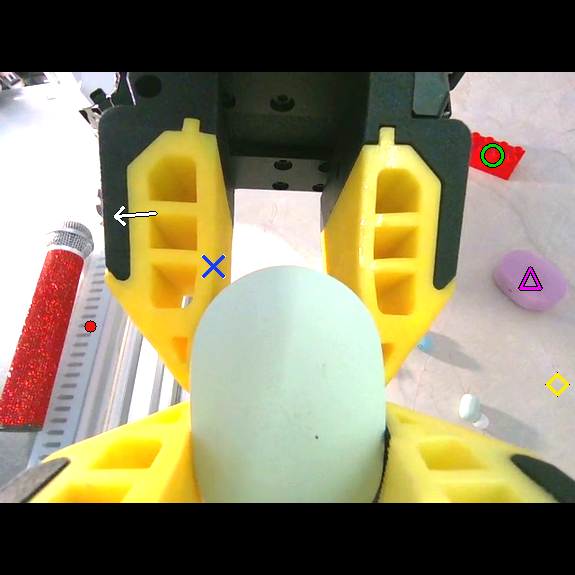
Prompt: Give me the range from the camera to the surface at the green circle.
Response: 395 mm

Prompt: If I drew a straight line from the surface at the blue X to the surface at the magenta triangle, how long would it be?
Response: 337 mm

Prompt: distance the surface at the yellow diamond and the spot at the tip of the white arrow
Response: 362 mm

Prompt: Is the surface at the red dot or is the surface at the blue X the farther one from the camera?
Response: the surface at the red dot

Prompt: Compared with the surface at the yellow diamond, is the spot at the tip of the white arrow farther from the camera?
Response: no

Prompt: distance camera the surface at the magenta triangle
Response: 317 mm

